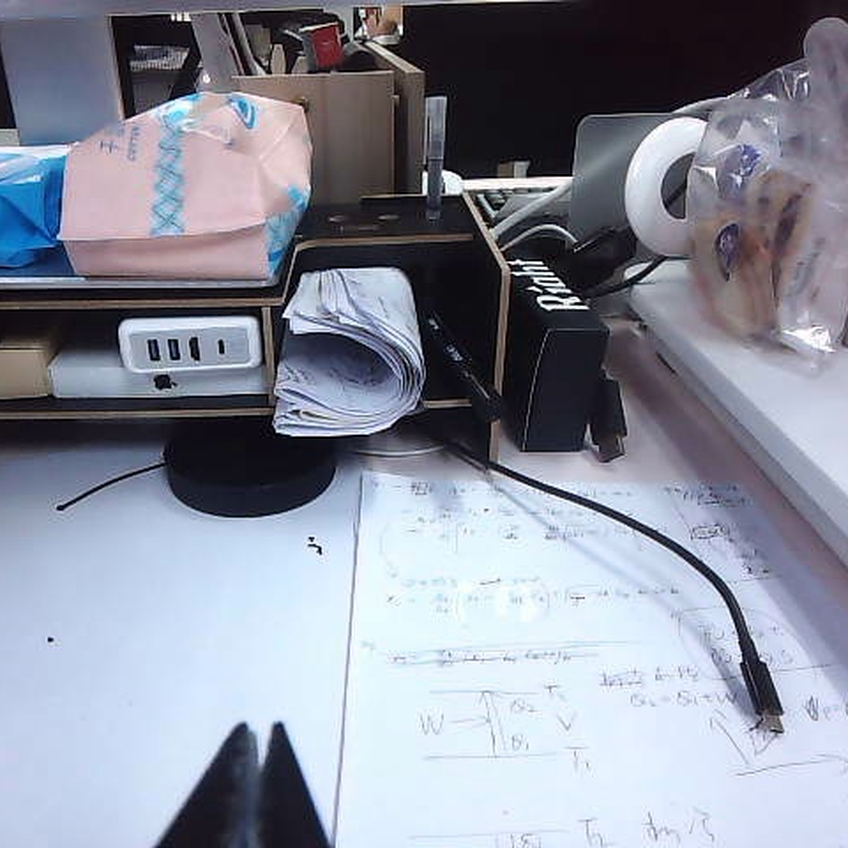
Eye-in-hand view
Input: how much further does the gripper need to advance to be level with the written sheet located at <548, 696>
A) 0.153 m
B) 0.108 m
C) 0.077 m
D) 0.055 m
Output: A) 0.153 m
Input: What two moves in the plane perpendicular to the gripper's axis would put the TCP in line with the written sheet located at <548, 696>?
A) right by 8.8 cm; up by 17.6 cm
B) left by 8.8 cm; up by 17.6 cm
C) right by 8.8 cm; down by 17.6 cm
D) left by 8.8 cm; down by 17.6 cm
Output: C) right by 8.8 cm; down by 17.6 cm
